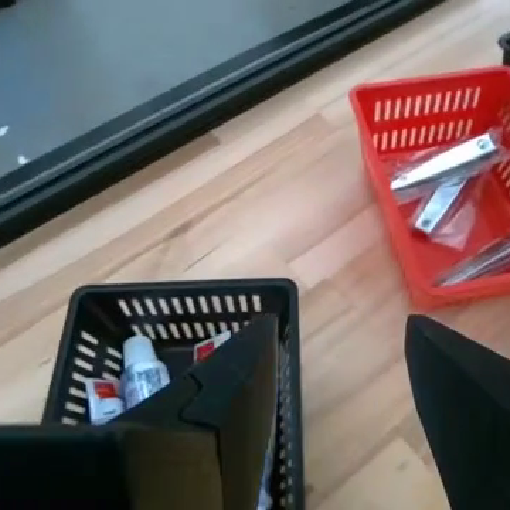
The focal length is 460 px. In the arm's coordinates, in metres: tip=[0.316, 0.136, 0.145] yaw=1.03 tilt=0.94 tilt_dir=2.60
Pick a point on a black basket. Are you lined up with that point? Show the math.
Black basket: at (101, 327)
Where the gripper would land if lowered vertically: (322, 460)
Error right in the image ≈ -0.114 m
Error up in the image ≈ 0.055 m
Image right, in the arm's axes = (cos(yaw), sin(yaw)) = (cos(1.03), sin(1.03)) = (0.515, 0.857)
Image up, in the arm's axes = (-sin(yaw), cos(yaw)) = (-0.857, 0.515)
Move = error right * image right + error up * image up = -0.114 * (0.515, 0.857) + 0.055 * (-0.857, 0.515) = (-0.106, -0.069) m
New position = tip + move = (0.316, 0.136) + (-0.106, -0.069) = (0.210, 0.067) m
Length of the move = sqrt((-0.106)^2 + (-0.069)^2) = 0.126 m
Lined up (within 0.02 m)? 0.126 >= 0.02, so no
